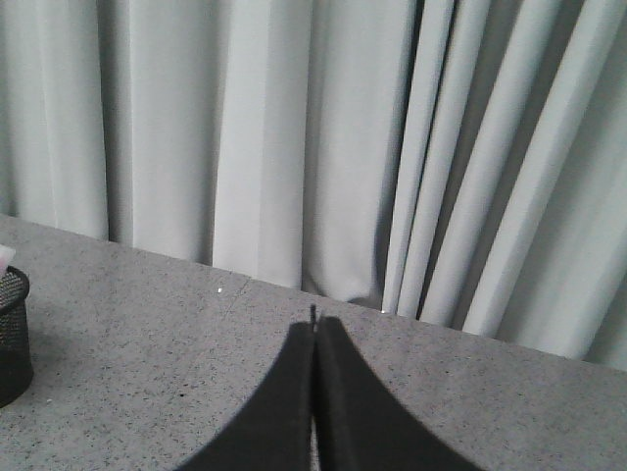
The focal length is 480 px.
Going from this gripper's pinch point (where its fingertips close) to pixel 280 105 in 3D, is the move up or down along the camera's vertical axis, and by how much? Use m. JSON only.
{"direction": "up", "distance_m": 0.170}

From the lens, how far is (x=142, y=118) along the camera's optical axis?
1.942ft

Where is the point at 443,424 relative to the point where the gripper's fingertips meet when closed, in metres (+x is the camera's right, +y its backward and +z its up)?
(0.123, -0.356, -0.163)

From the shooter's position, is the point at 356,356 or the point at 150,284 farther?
the point at 150,284

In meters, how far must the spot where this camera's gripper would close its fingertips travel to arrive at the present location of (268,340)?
0.44

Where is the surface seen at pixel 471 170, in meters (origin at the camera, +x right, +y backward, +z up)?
(0.185, -0.577, 0.066)

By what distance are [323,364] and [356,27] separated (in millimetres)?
527

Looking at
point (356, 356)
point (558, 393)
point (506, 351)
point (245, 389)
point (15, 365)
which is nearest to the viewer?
point (356, 356)

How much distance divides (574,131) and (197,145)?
44.9 cm

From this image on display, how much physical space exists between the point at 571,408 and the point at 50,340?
0.55 m

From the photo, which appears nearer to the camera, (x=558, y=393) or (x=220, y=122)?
(x=558, y=393)

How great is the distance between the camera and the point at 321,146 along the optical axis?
2.010 ft

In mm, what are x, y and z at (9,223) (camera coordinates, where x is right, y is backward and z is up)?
(-426, -670, 3)

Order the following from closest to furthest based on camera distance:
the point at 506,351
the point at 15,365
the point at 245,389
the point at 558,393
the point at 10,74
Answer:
the point at 15,365, the point at 245,389, the point at 558,393, the point at 506,351, the point at 10,74

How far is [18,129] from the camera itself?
0.68 m

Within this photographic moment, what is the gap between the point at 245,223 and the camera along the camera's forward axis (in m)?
0.63

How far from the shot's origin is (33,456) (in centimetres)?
36.5

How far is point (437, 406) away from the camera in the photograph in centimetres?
49.3

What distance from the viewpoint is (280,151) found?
22.74 inches

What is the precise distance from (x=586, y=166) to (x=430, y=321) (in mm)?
273

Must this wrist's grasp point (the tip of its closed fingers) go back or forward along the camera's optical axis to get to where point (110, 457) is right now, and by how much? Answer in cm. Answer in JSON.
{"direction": "forward", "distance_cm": 25.9}

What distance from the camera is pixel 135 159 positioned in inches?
24.29

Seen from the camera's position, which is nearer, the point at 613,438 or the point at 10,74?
the point at 613,438

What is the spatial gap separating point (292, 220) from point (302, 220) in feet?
0.05

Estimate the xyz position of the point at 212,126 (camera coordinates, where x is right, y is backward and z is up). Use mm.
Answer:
(-136, -623, 129)

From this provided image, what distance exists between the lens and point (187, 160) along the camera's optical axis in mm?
623

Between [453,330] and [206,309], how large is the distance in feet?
1.03
